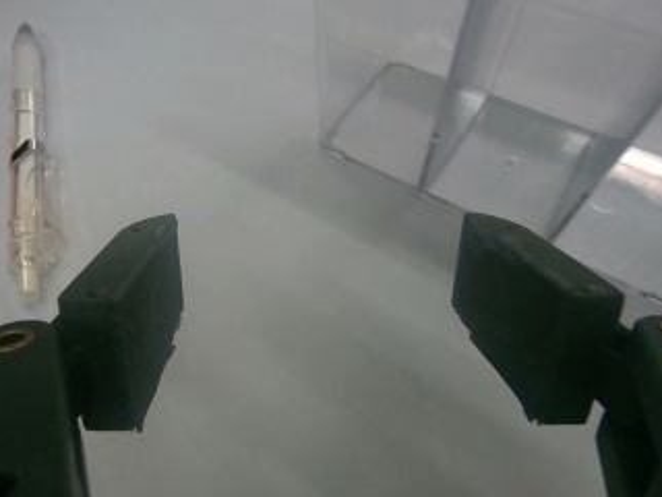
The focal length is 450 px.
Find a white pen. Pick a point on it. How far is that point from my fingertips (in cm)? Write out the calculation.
Where the fingertips would meet: at (322, 274), depth ≈ 11.2 cm
White pen: at (34, 241), depth ≈ 14.6 cm
Forward = object depth - fingertip depth = 14.6 - 11.2 = 3.4 cm
Right of the fingertips ≈ -9.1 cm
Down from the fingertips ≈ -0.9 cm
Straight-line distance = sqrt(forward^2 + right^2 + down^2) = sqrt(3.4^2 + (-9.1)^2 + (-0.9)^2) = 9.8 cm
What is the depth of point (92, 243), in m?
0.15
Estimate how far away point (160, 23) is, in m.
0.21
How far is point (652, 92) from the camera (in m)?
0.17
